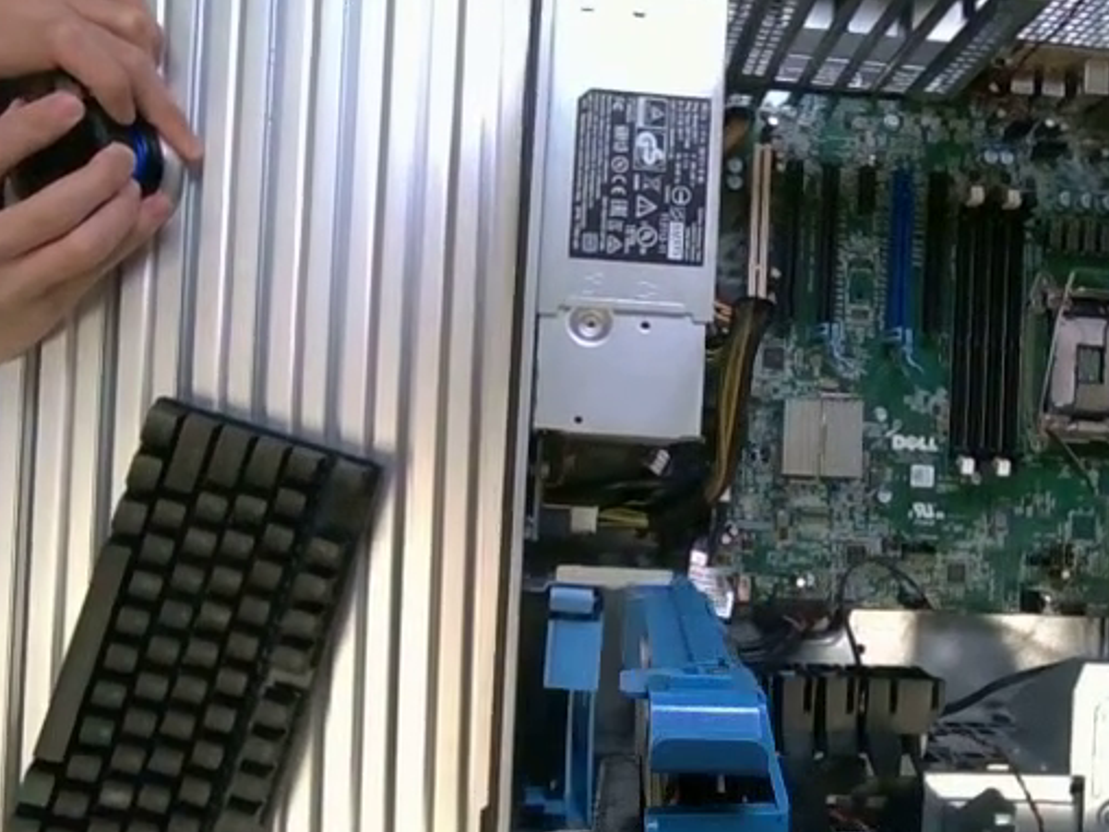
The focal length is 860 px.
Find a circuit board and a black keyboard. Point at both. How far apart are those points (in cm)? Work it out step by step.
Circuit board: at (920, 442), depth ≈ 48.0 cm
Black keyboard: at (239, 523), depth ≈ 44.3 cm
Gap in the image plane ≈ 36.7 cm
Depth gap = 48.0 - 44.3 = 3.7 cm
Distance = √(gap in the image plane² + depth gap²) = √(36.7² + 3.7²) = 36.9 cm
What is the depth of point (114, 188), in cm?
43.0
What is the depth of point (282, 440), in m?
0.452
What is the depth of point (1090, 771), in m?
0.400
